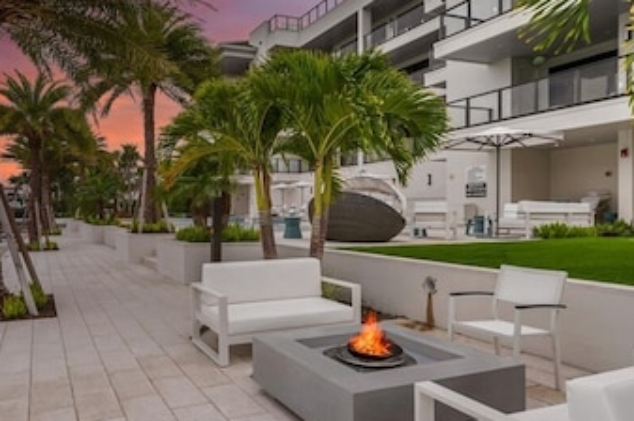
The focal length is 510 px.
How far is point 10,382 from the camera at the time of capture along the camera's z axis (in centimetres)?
414

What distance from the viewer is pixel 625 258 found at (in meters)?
8.59

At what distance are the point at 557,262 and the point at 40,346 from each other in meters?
7.22

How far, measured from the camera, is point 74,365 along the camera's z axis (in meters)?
4.70

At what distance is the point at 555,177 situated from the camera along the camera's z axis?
20380 millimetres

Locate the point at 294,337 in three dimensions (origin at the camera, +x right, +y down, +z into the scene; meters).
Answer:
(-0.23, 1.06, 4.30)

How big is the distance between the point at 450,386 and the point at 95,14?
7.62 m

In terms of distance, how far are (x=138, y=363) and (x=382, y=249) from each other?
21.1ft

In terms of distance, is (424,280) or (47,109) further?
(47,109)

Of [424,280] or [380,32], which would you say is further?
[380,32]

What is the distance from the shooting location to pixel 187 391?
4168mm

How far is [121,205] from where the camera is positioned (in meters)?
35.8

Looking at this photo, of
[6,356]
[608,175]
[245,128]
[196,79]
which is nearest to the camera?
[6,356]

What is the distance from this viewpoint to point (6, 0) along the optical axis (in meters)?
6.86

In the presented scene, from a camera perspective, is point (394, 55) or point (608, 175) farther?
point (394, 55)

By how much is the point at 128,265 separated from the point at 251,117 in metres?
7.45

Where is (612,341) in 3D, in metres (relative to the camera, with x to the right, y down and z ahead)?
(2.58, 1.20, 5.35)

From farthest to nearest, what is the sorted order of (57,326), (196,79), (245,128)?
(196,79), (245,128), (57,326)

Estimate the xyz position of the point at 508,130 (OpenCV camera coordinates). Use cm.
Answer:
(531, -233, 1657)

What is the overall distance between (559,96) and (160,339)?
14316 mm

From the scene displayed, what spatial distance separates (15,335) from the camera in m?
5.71

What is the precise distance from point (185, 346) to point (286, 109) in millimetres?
3474

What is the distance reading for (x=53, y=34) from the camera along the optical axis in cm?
838
